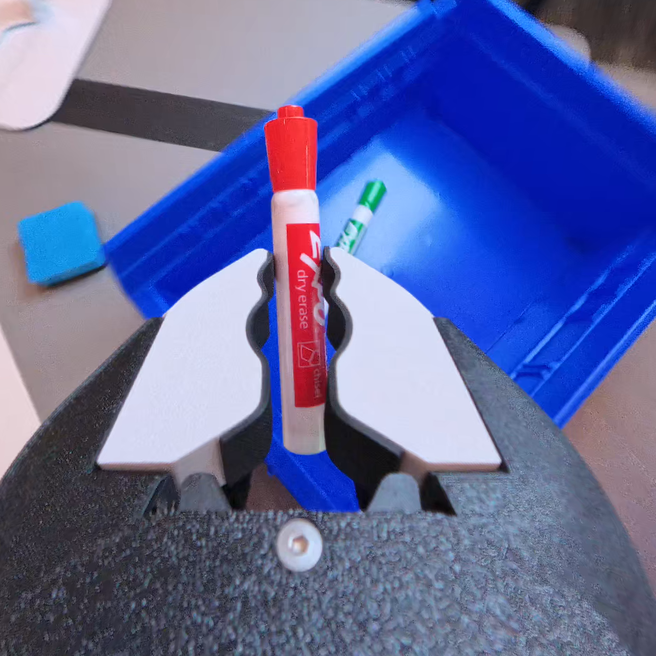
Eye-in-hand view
Operator: Pixel (392, 224) vs pixel (214, 190), which is nearer the lens?
Robot: Pixel (214, 190), by the look of it.
Operator: Distance between pixel (571, 222) and pixel (44, 502) please
Use centimeters.
Robot: Somewhere around 36 centimeters.
Operator: Work out how far pixel (392, 224) is from pixel (617, 149). Use centimeters.
Robot: Around 15 centimeters, point to point.
Operator: In terms of distance to the camera, which is greater: pixel (617, 149) or pixel (44, 502)?
Robot: Pixel (617, 149) is deeper.
Operator: Please tell me the depth of pixel (571, 222) as seen from the camera. Use centimeters.
Robot: Looks like 31 centimeters.
Operator: Pixel (205, 410) or pixel (261, 623), which one's closer?
Robot: Going with pixel (261, 623).
